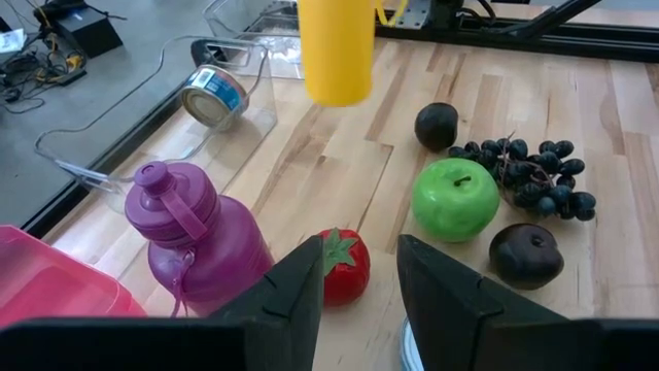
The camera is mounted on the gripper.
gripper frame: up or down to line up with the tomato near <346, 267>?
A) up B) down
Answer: B
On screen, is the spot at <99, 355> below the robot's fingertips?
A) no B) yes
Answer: B
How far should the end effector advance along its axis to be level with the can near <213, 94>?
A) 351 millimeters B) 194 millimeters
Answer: A
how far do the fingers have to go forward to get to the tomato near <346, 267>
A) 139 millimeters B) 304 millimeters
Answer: A
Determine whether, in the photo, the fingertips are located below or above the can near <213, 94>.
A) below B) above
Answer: A
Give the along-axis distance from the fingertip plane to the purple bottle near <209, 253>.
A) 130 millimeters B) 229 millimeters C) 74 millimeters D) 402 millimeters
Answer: C
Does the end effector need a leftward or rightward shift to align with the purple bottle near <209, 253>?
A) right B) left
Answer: B
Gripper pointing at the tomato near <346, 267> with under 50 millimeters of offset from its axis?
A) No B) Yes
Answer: A
